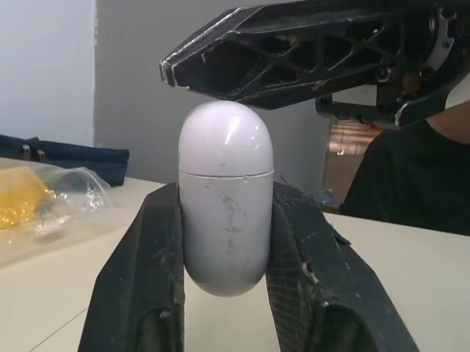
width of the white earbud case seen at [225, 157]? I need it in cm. 1.9 centimetres
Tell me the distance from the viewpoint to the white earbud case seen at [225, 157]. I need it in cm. 7.4 centimetres
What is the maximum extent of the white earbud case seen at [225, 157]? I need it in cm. 4.2 centimetres
